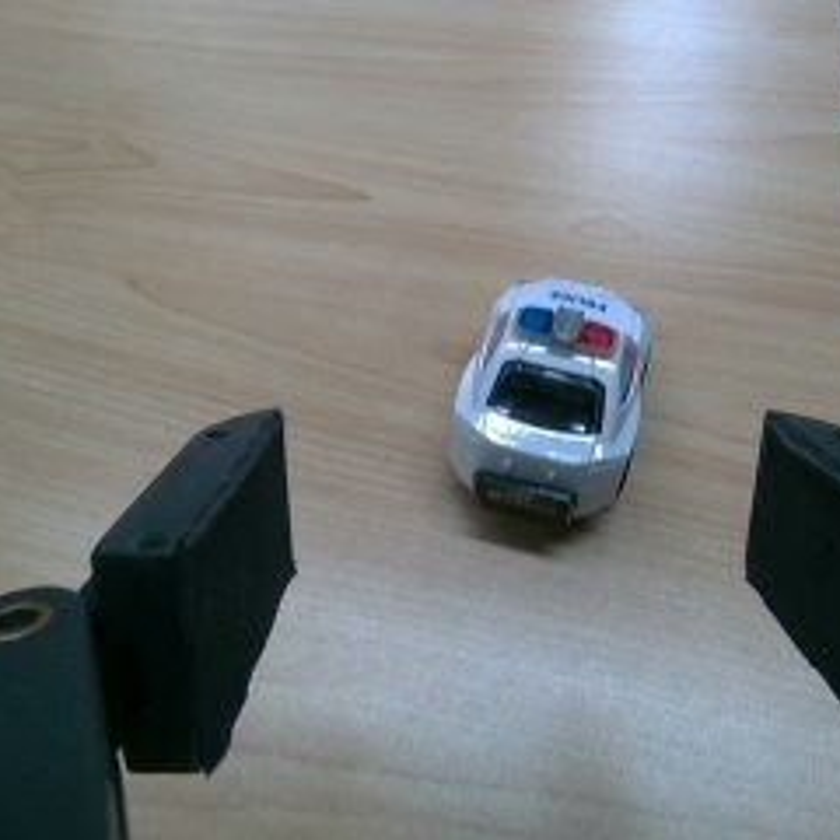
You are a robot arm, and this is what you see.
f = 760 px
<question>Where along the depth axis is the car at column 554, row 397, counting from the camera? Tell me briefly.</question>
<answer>The depth is 161 mm.</answer>
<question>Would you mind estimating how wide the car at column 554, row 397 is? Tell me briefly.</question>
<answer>Something like 41 mm.</answer>
